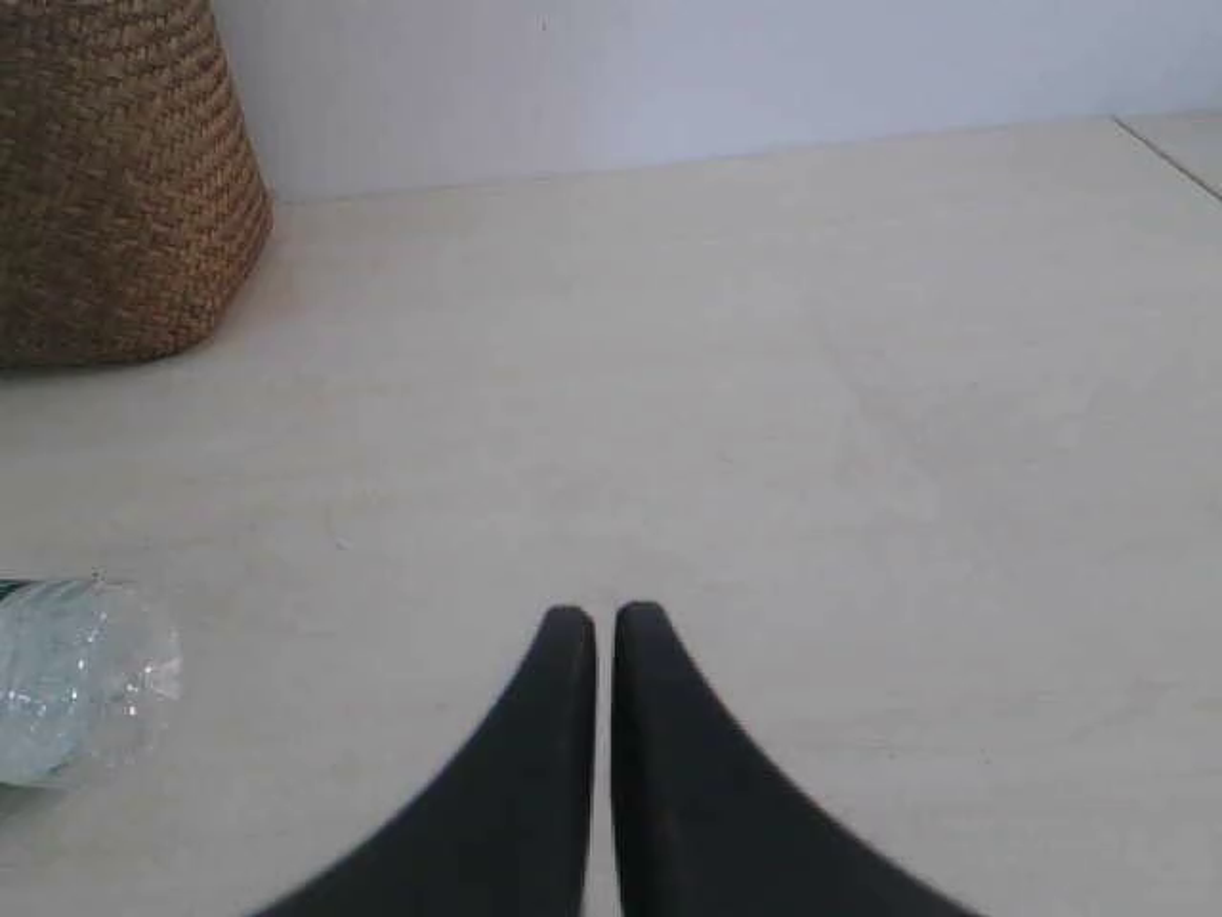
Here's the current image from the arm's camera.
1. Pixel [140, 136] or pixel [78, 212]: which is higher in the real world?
Pixel [140, 136]
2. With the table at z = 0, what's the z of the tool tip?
Approx. 16.0 centimetres
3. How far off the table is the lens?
Approx. 25.7 centimetres
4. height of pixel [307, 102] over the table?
Approx. 6.9 centimetres
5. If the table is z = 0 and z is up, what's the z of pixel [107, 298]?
Approx. 4.4 centimetres
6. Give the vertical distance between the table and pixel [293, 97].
Approx. 7.3 centimetres
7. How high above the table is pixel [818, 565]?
Approx. 0.0 centimetres
